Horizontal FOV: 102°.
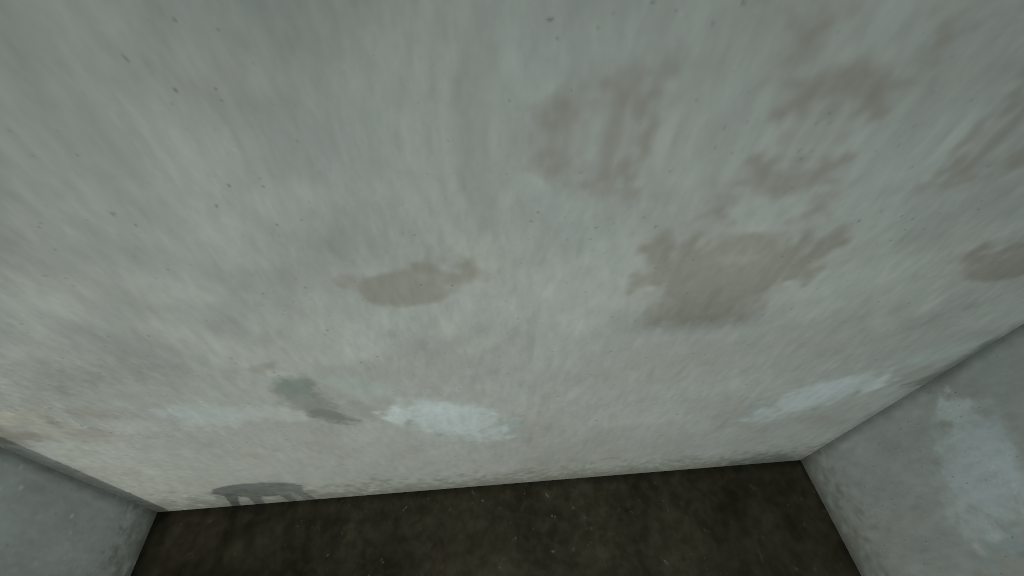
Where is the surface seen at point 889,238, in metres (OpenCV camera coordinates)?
(0.775, -0.102, 0.856)

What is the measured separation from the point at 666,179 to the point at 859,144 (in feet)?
1.02

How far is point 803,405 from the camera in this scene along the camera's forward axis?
150.1 cm

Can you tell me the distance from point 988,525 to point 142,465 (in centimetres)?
270.4

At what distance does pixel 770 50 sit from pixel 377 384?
3.519 feet

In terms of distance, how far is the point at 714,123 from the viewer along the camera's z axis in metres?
0.62

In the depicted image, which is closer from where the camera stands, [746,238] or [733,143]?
[733,143]

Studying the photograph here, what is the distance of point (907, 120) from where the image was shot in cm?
65.0

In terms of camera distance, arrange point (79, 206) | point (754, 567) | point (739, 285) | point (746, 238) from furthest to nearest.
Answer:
point (754, 567), point (739, 285), point (746, 238), point (79, 206)

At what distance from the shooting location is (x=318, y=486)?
170.4 cm

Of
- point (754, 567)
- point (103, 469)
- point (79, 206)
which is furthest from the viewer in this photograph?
point (754, 567)

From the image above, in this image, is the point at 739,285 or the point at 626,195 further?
the point at 739,285

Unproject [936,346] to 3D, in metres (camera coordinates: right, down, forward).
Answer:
(1.264, 0.174, 1.241)

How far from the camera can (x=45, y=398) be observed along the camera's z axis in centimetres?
103.1

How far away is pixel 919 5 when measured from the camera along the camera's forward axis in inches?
20.69

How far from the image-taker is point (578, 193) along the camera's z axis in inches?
27.57

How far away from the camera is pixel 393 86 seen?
544 mm

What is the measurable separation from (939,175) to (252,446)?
1.86 metres

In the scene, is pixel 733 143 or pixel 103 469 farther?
pixel 103 469

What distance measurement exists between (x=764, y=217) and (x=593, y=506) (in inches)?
60.83

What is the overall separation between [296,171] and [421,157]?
0.19m

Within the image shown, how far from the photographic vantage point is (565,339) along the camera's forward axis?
1035 mm

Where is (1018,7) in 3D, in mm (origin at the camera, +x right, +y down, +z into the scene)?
(653, -362, 538)
